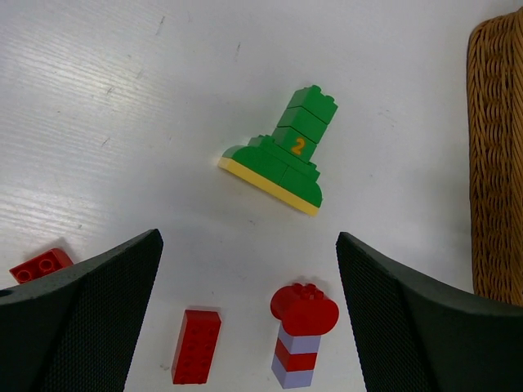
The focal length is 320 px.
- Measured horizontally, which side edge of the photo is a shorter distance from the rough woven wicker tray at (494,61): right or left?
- right
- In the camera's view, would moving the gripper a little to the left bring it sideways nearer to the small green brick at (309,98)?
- no
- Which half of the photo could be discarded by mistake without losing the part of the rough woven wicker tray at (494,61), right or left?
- left
